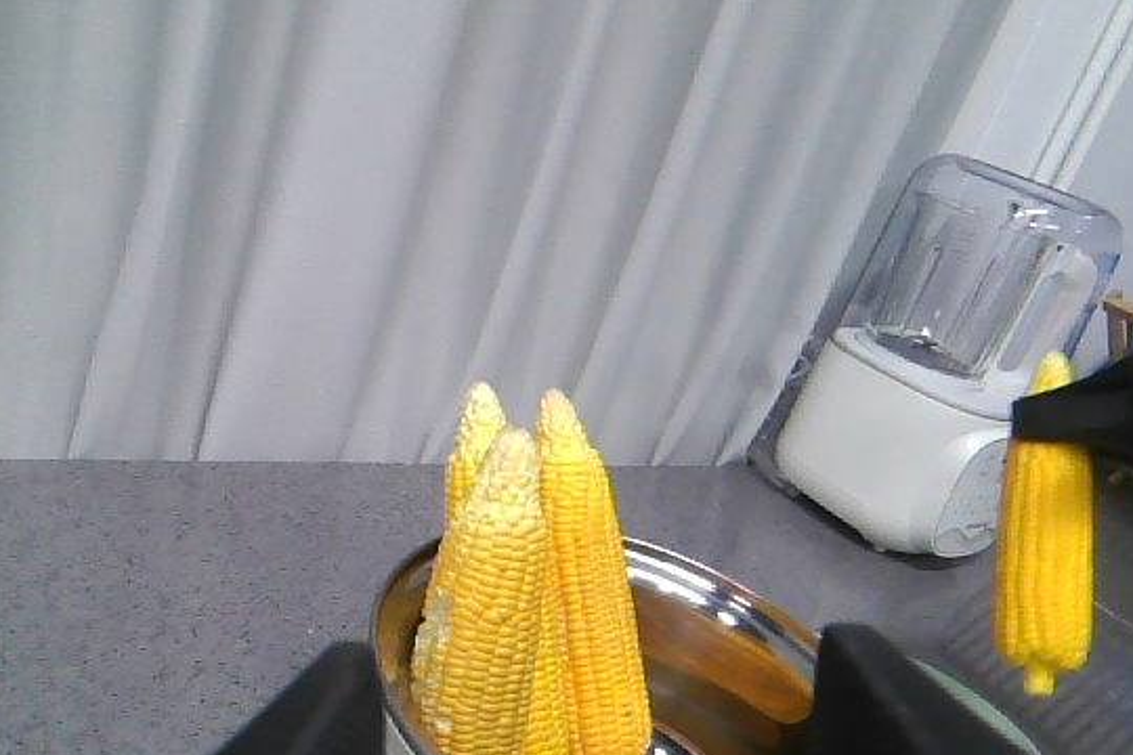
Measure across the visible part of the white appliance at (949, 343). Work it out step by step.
Real span ≈ 36.7 cm
Endpoints: (863, 536), (1023, 178)
Span in the image = √((1023 - 863)² + (536 - 178)²) = 392 px
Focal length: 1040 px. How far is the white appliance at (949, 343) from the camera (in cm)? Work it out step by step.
Distance = focal length · real span / span in the image = 1040 · 36.7 / 392 = 97.4 cm
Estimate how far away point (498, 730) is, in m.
0.402
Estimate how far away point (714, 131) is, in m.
0.851
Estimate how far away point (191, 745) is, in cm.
51.6
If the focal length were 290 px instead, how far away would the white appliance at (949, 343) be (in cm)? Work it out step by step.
Distance = focal length · real span / span in the image = 290 · 36.7 / 392 = 27.2 cm
